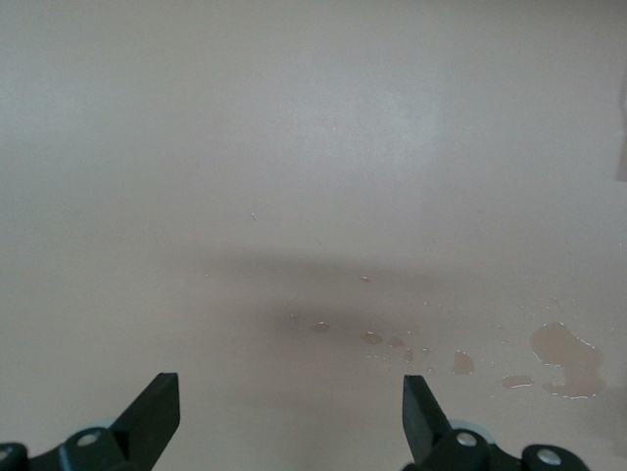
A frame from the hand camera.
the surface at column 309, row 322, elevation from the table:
0.0 inches
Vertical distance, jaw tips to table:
14.5 inches
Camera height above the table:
20.5 inches
